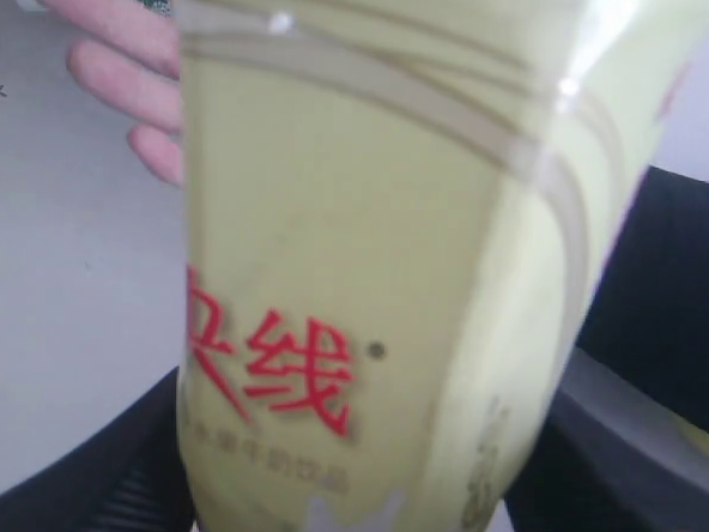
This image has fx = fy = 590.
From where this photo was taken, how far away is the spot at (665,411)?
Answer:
~38.5cm
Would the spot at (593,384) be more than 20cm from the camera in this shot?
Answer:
yes
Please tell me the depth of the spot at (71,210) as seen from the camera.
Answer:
~33.3cm
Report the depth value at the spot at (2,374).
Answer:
~33.2cm
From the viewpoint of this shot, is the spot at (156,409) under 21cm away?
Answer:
yes
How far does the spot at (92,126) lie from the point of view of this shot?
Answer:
~33.3cm
